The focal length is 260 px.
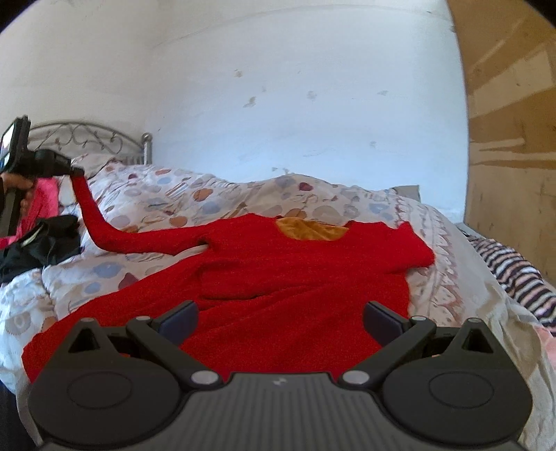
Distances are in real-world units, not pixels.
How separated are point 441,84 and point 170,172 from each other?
1550mm

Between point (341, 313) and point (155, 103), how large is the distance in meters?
2.225

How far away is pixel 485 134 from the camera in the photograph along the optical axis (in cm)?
91.2

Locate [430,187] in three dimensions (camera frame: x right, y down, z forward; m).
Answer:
(0.873, -0.319, 1.302)

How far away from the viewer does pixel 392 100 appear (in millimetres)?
1243

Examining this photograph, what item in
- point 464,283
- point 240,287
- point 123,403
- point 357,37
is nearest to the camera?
point 123,403

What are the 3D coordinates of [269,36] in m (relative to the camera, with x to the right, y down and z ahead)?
(-0.077, -1.400, 1.341)

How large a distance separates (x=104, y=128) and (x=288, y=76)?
131.7 centimetres

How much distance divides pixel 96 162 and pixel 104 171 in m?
0.104

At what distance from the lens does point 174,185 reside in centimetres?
81.5

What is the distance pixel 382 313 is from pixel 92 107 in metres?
2.017

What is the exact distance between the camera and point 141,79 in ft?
5.226

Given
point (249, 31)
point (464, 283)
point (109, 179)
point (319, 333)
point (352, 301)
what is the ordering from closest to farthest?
1. point (319, 333)
2. point (352, 301)
3. point (464, 283)
4. point (109, 179)
5. point (249, 31)

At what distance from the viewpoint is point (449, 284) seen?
31.4 cm

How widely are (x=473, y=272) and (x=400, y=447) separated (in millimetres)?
469

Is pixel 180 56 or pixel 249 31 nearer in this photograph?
pixel 249 31

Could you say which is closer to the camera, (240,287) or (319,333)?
(319,333)

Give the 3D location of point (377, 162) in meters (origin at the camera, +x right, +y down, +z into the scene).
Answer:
(0.556, -0.462, 1.374)

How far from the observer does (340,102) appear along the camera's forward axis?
1347 millimetres

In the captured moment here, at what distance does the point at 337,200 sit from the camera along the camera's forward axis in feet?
2.217

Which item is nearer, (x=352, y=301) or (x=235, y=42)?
(x=352, y=301)

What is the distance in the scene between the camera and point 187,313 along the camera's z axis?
0.111 metres

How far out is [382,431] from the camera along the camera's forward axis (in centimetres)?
3.7
